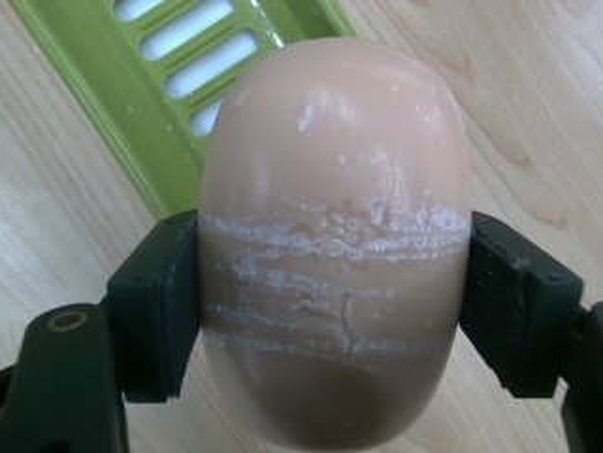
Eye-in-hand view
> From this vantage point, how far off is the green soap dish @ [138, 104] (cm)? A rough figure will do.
16cm
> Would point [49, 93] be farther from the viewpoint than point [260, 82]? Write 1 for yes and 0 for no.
1
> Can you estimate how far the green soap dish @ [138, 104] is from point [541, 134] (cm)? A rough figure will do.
17cm
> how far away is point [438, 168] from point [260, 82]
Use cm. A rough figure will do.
4cm
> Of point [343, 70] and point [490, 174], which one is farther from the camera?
point [490, 174]
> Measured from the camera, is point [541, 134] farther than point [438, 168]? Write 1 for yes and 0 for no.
1
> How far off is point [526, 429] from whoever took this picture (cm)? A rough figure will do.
19cm
